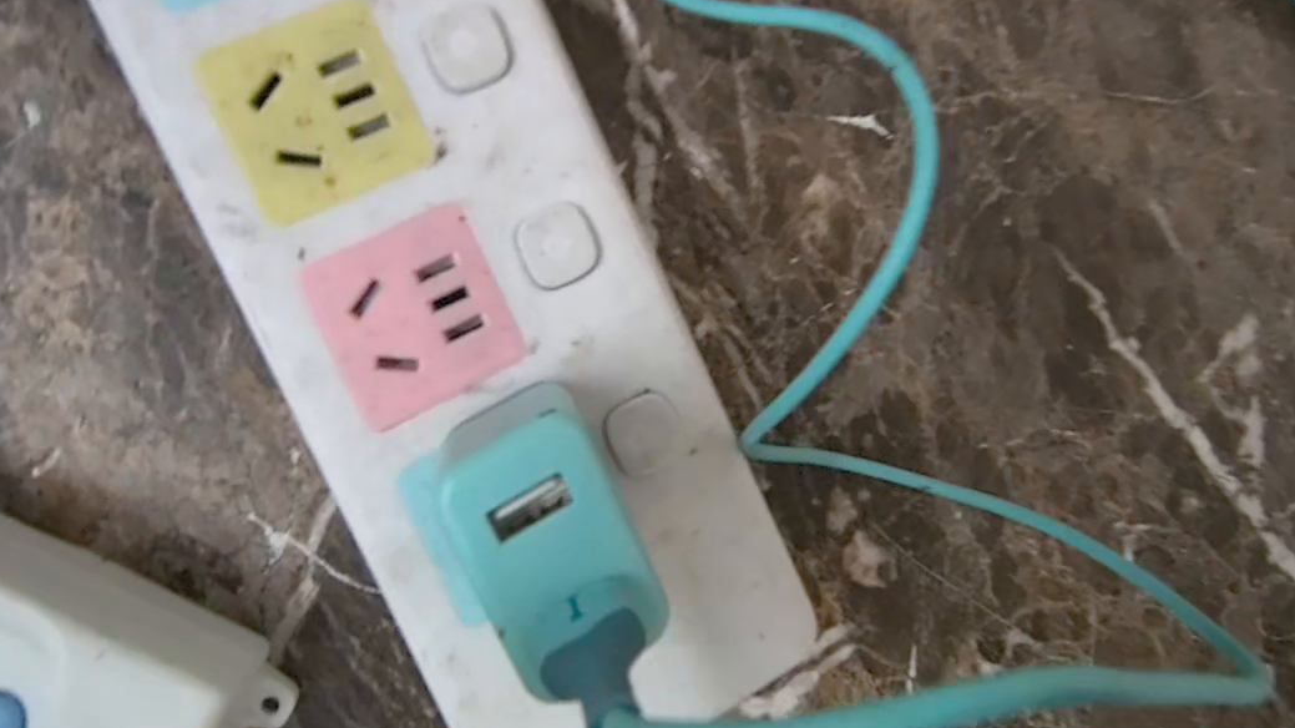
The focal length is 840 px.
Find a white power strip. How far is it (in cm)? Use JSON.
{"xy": [526, 141], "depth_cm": 17.4}
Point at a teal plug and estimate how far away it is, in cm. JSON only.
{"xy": [545, 554], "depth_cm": 13.0}
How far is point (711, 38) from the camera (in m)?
0.22
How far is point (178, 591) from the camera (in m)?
0.18
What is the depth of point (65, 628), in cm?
15.5
